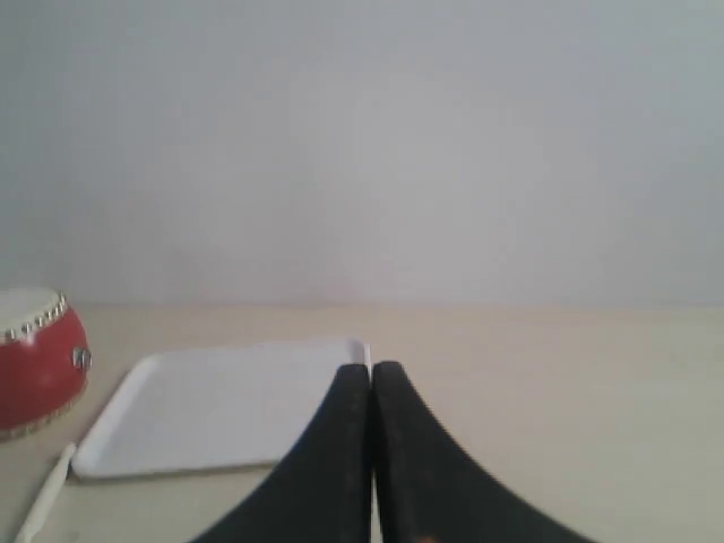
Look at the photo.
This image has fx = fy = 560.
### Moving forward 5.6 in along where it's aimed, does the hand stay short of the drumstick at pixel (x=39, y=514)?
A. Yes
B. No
A

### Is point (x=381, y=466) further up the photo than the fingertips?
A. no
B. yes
A

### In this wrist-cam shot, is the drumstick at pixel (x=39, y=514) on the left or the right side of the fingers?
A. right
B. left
B

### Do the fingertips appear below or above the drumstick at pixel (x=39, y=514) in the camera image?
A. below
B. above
B

